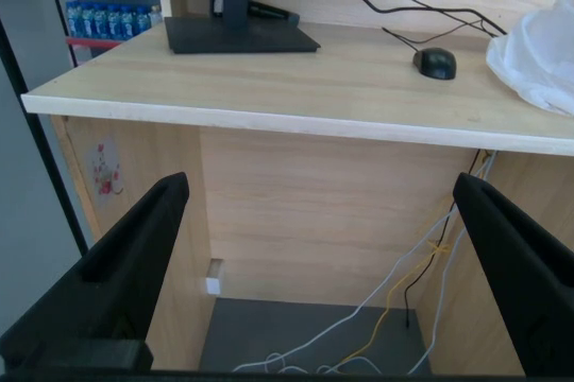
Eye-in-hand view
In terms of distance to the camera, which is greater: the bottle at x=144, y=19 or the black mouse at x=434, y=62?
The bottle
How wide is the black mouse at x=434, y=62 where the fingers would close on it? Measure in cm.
5.5 cm
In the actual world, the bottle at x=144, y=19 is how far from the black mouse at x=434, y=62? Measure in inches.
45.6 in
